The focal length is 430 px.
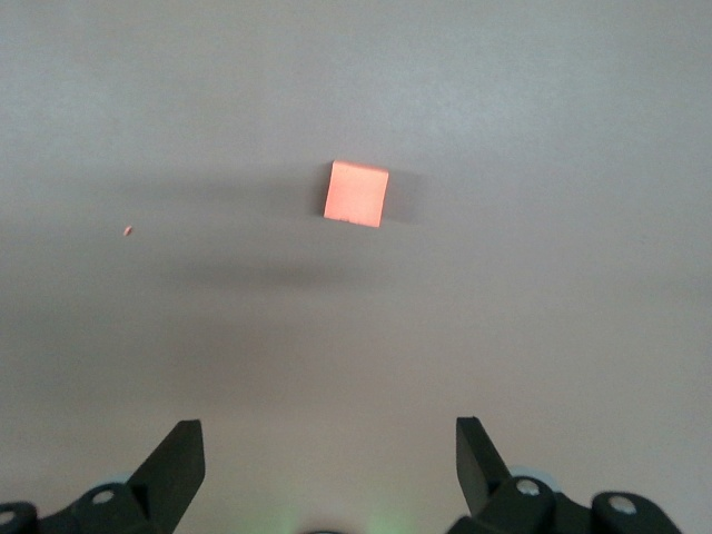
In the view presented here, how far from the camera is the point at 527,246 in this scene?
0.538 m

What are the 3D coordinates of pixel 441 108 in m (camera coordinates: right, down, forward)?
(0.095, -0.185, 0.495)

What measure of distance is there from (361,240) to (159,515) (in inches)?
17.41

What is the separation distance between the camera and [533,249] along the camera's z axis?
0.539 meters

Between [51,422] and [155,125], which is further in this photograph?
[51,422]

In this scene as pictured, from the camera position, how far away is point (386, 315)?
57.2 cm

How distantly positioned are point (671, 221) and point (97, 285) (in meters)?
0.740

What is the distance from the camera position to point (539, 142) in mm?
502

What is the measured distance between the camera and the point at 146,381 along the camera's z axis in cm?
61.4

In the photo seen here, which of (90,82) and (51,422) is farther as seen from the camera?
(51,422)

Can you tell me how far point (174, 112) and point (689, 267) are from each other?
2.175 feet

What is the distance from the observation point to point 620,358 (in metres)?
0.578

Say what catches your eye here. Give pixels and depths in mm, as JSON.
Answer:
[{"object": "orange block", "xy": [356, 193], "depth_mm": 472}]

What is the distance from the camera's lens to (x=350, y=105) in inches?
19.60

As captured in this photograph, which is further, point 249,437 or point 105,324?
point 249,437

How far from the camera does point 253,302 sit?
22.54 inches

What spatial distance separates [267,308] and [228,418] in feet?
0.615

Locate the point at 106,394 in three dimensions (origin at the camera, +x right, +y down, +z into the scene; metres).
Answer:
(-0.369, 0.183, 0.623)
